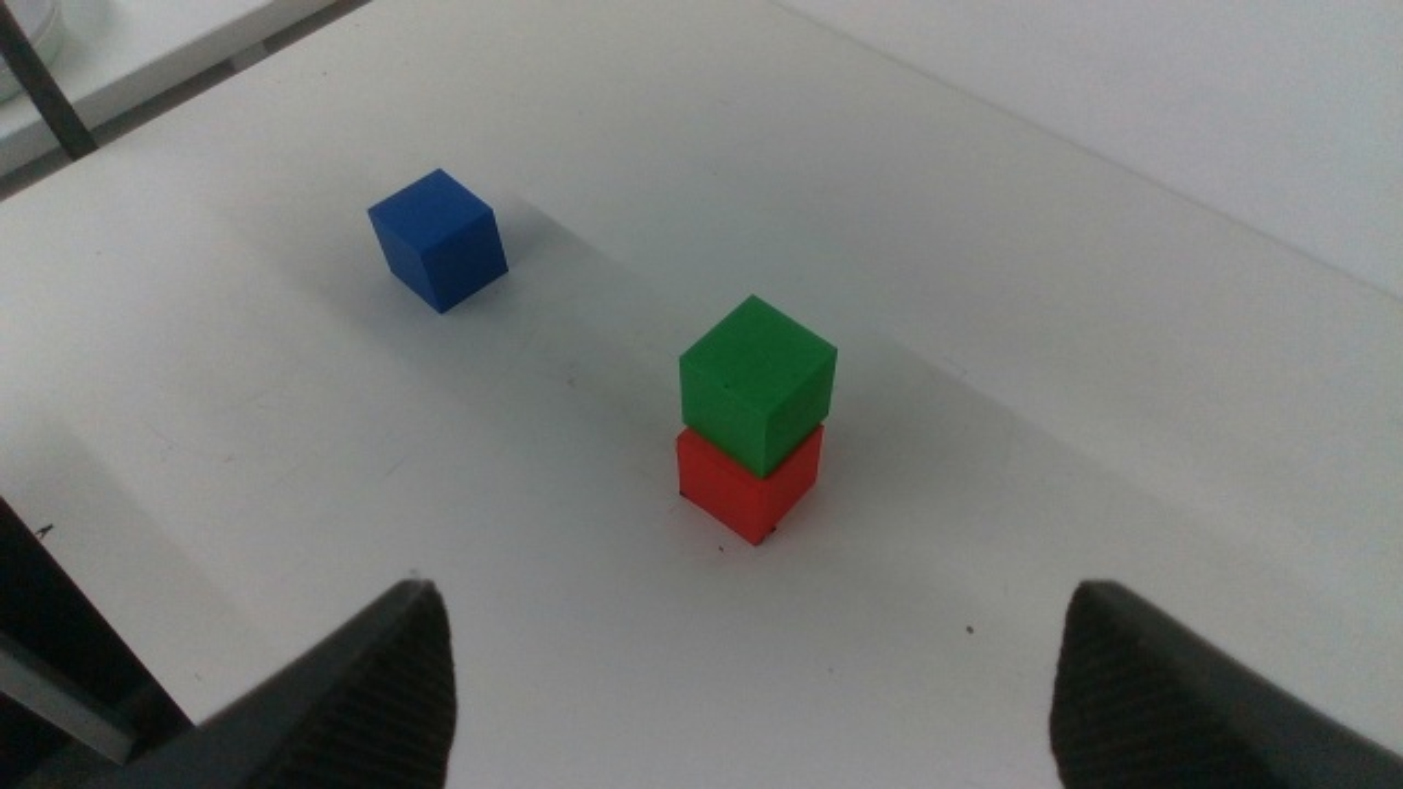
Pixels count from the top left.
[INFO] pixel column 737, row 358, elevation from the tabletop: 10.7cm
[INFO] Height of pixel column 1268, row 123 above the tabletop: 7.0cm
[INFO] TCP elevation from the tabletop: 31.0cm
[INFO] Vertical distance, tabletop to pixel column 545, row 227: 0.0cm
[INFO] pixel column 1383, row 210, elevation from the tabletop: 4.8cm
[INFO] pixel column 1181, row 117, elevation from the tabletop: 5.2cm
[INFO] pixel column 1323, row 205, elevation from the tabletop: 3.5cm
